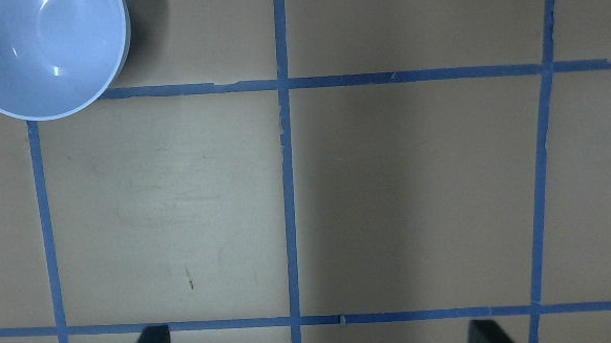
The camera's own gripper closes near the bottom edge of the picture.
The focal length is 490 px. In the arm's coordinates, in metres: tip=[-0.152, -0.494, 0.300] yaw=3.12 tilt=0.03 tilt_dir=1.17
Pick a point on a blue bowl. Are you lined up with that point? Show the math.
Blue bowl: at (36, 23)
Going straight down, the gripper lands at: (296, 174)
Error right in the image ≈ -0.232 m
Error up in the image ≈ 0.146 m
Image right, in the arm's axes = (cos(yaw), sin(yaw)) = (cos(3.12), sin(3.12)) = (-1.000, 0.022)
Image up, in the arm's axes = (-sin(yaw), cos(yaw)) = (-0.022, -1.000)
Move = error right * image right + error up * image up = -0.232 * (-1.000, 0.022) + 0.146 * (-0.022, -1.000) = (0.229, -0.151) m
Goal = tip + move = (-0.152, -0.494) + (0.229, -0.151) = (0.077, -0.645) m
Distance to move = sqrt(0.229^2 + (-0.151)^2) = 0.274 m
Lined up (within 0.02 m)? 0.274 >= 0.02, so no
